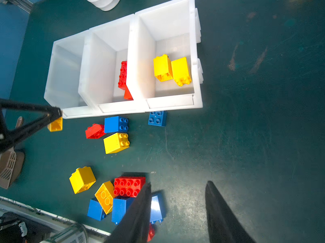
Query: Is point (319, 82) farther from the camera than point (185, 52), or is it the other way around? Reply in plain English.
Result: Point (185, 52) is further away.
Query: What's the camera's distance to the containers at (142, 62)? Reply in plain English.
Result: Its depth is about 0.275 m.
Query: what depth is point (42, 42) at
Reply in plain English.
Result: Approximately 0.534 m.
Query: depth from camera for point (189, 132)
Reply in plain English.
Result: It's about 0.275 m away.
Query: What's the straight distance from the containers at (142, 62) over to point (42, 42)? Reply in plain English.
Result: Straight line: 0.504 m.
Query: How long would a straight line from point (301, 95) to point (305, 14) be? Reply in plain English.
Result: About 0.145 m apart.
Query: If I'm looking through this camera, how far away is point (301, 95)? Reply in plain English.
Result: Point (301, 95) sits about 0.205 m away.
